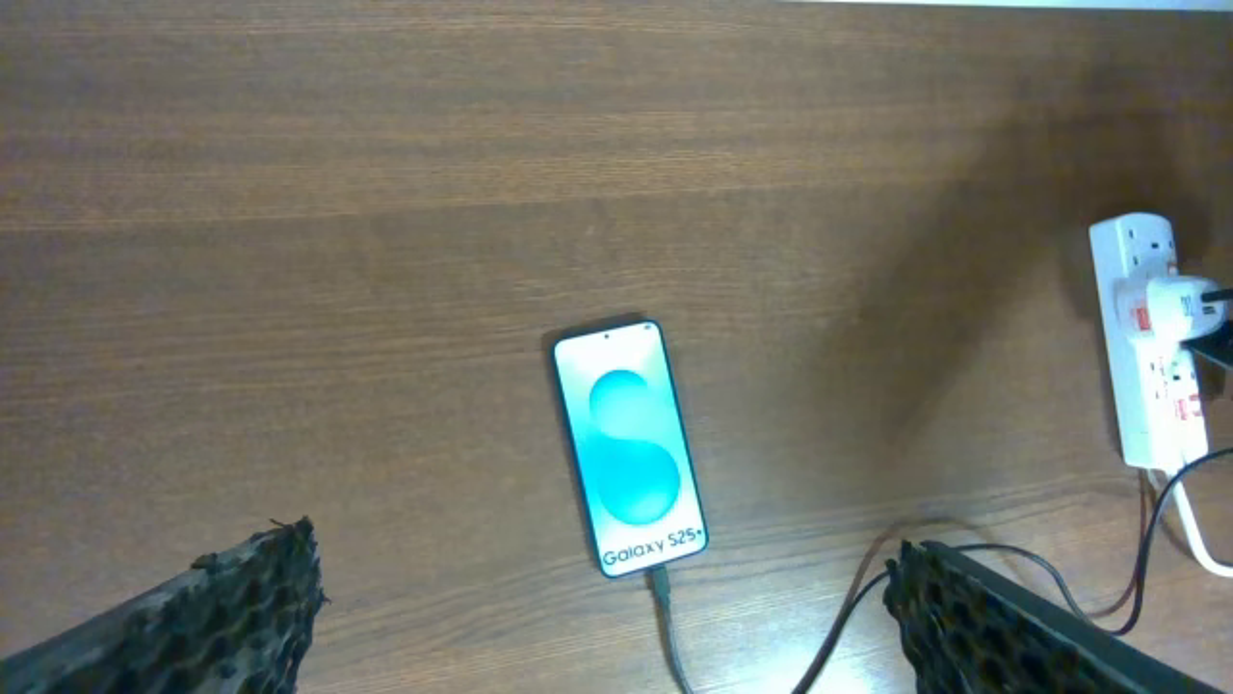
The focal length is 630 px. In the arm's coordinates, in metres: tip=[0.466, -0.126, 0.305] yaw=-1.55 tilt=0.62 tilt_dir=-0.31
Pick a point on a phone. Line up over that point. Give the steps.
Phone: pixel (613, 374)
Where the gripper would land: (502, 462)
Gap right in the image ≈ 0.069 m
Gap up in the image ≈ 0.058 m
Image right, in the arm's axes = (cos(yaw), sin(yaw)) = (cos(-1.55), sin(-1.55)) = (0.021, -1.000)
Image up, in the arm's axes = (-sin(yaw), cos(yaw)) = (1.000, 0.021)
Move = gap right × image right + gap up × image up = 0.069 × (0.021, -1.000) + 0.058 × (1.000, 0.021) = (0.059, -0.068) m
New position = tip + move = (0.466, -0.126) + (0.059, -0.068) = (0.525, -0.194) m
Distance to move = √(0.059² + (-0.068)²) = 0.090 m
Lined up before the move (within 0.02 m)? 0.090 ≥ 0.02, so no
